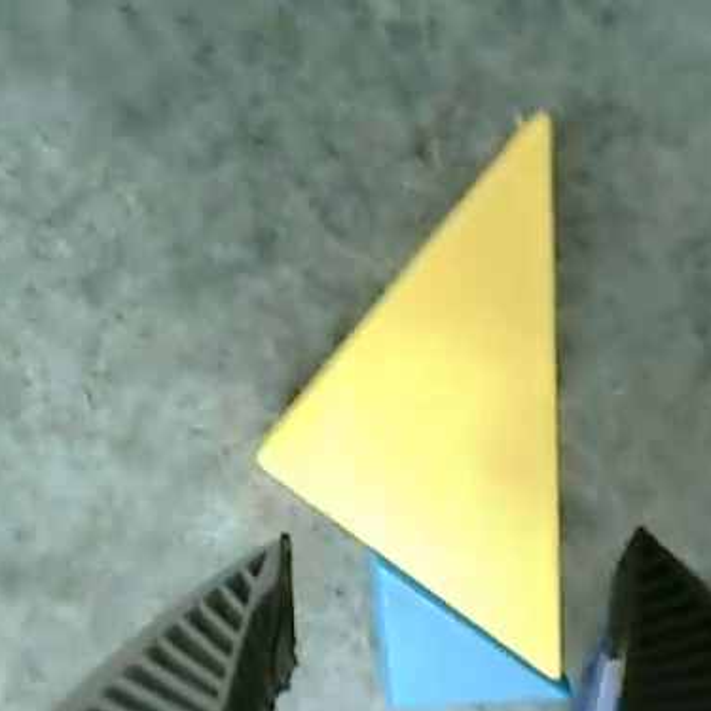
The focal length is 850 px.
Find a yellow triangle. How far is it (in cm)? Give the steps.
Pixel: (452, 406)
Opposite edges: (299, 399), (555, 395)
Span in the image = √((555 - 299)² + (399 - 395)²) = 256 px
True span ≈ 4.4 cm
Distance from the camera = focal length · true span / span in the image = 850 · 4.4 / 256 = 14.6 cm
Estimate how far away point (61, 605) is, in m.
0.171
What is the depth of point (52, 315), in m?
0.160
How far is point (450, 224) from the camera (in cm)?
13.7
